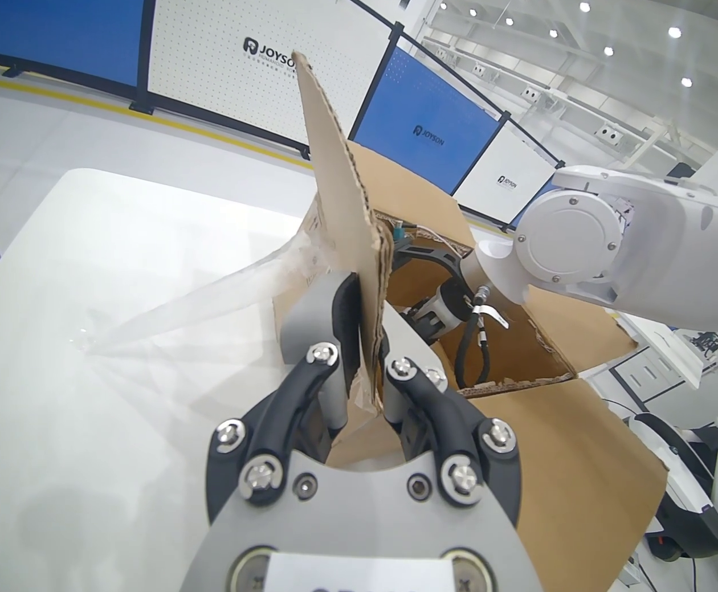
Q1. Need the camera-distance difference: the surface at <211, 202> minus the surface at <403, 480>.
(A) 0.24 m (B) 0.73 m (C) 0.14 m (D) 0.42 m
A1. D

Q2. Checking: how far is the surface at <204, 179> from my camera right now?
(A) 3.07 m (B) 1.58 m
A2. B

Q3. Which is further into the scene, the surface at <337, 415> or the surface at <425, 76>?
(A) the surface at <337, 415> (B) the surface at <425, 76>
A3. B

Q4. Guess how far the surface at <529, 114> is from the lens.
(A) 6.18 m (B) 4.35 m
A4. B

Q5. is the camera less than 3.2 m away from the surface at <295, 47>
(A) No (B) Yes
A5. B

